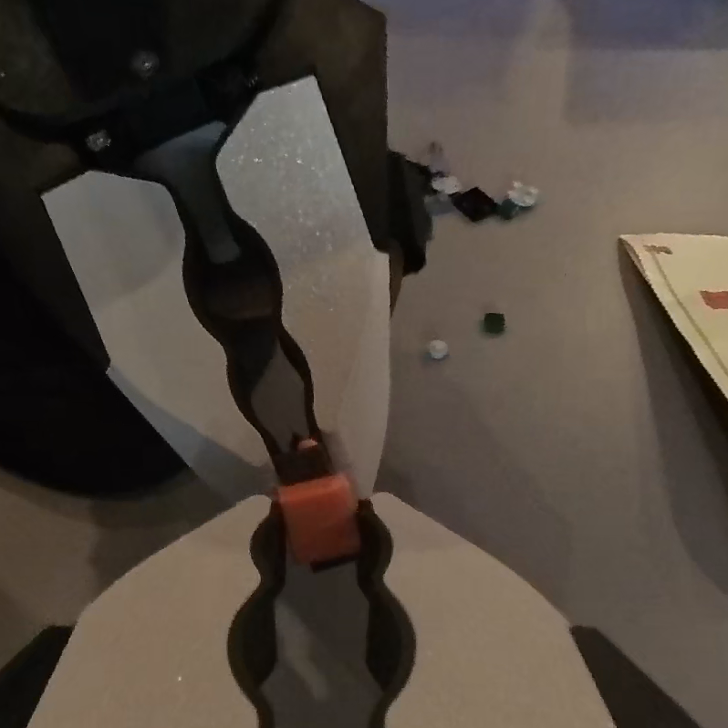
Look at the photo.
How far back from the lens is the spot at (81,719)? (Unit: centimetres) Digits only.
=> 7.2
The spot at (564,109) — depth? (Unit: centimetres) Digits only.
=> 45.1
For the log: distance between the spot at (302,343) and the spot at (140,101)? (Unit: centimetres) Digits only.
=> 6.3
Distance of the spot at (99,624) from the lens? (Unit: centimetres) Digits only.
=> 8.8
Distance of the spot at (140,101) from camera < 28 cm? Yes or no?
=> yes
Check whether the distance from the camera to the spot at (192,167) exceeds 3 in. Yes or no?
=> yes
